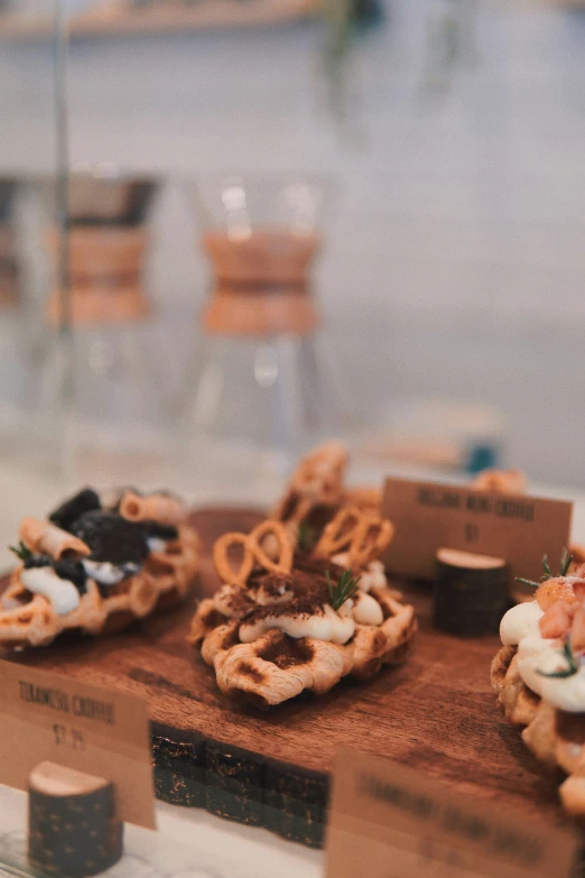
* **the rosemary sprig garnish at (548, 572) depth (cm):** 64.5
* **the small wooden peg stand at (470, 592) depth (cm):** 71.9
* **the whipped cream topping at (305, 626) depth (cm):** 64.0
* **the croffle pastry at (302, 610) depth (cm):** 64.6
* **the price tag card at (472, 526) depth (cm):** 74.4
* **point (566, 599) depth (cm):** 59.3
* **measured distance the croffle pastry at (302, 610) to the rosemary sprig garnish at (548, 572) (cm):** 10.9
